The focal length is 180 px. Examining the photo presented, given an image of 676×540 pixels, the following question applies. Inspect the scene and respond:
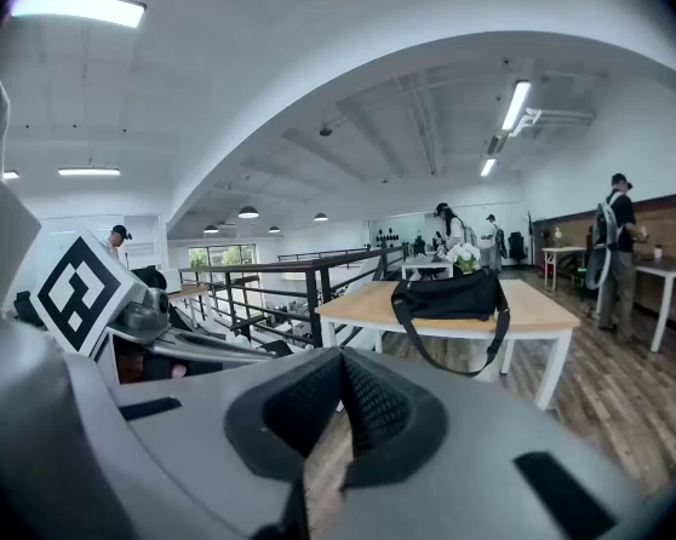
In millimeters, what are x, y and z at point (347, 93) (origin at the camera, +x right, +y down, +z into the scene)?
(59, -1211, 946)

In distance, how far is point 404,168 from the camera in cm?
523.9

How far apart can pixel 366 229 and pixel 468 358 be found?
5.16 m

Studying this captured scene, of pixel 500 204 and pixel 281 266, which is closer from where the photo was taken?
pixel 281 266

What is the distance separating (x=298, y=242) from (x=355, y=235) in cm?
208.1

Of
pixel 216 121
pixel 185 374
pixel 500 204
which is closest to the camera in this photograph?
pixel 185 374

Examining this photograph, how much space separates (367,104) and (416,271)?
3581mm

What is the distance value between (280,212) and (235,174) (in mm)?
2442

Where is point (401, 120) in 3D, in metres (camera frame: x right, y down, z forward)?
(1.277, -2.991, 2.896)

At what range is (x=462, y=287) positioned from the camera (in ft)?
2.15

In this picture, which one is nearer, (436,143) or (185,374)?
(185,374)

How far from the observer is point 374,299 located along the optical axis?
1.08 m

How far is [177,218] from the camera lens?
10.949ft

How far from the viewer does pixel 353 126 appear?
3.20 metres

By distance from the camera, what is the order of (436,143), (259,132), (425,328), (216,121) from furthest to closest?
(436,143)
(216,121)
(259,132)
(425,328)

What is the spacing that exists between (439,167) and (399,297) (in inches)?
237.09

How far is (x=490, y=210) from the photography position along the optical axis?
460.7cm

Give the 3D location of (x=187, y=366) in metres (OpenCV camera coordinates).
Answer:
(-0.100, 0.065, 0.094)

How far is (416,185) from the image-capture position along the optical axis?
5674 mm

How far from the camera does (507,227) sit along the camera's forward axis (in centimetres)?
429.3

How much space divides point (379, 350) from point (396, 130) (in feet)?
13.79

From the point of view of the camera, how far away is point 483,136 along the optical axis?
2958mm

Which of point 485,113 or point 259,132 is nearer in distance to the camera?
point 259,132
